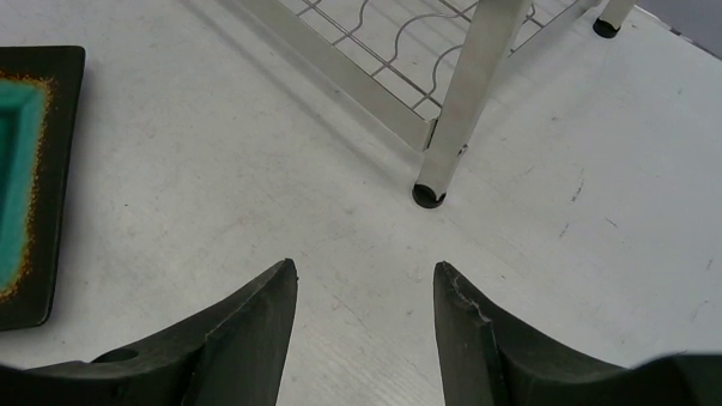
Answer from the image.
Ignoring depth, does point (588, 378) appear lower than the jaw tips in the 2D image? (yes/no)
Yes.
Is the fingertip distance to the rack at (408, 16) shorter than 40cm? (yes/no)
Yes.
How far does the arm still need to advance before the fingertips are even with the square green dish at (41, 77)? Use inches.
About 8.0in, forward only.
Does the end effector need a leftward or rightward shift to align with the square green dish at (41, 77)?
I'd say left.
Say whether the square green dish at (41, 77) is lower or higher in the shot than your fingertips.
The square green dish at (41, 77) is higher in the shot.
